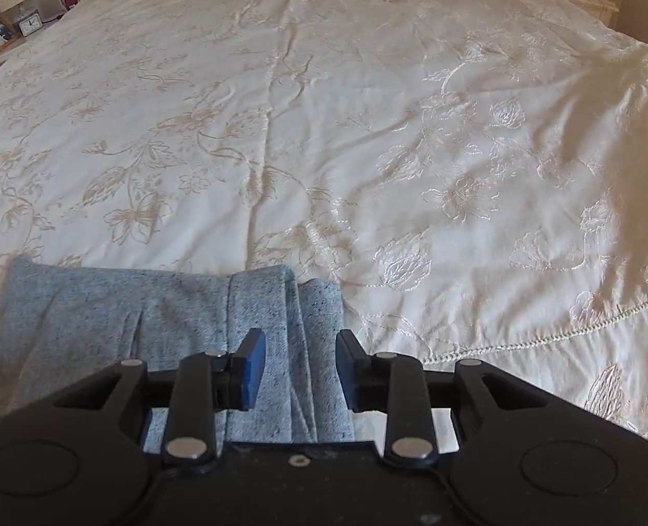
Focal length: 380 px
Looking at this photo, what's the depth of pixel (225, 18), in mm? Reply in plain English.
That's 705mm.

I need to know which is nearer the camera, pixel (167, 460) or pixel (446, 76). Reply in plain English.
Pixel (167, 460).

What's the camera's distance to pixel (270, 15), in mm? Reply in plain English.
697mm from the camera.

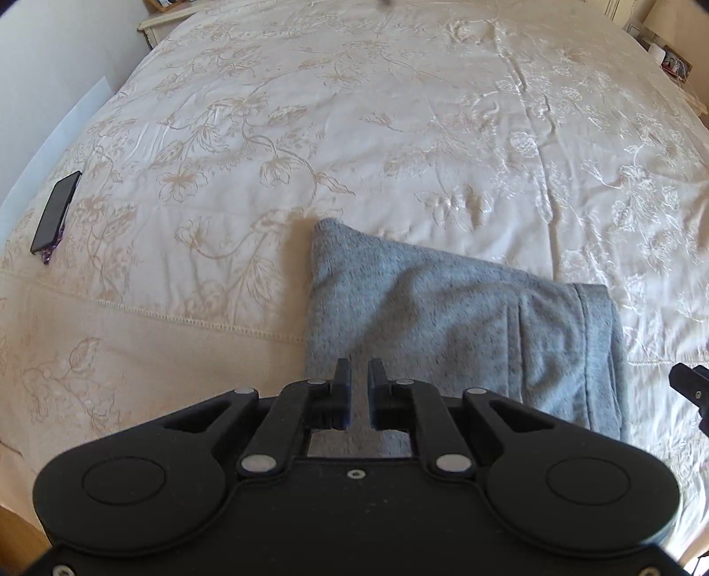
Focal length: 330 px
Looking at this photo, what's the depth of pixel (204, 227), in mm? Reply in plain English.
That's 339mm.

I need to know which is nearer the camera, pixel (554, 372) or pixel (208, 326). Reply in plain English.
Pixel (554, 372).

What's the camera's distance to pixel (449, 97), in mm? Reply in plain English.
441mm from the camera.

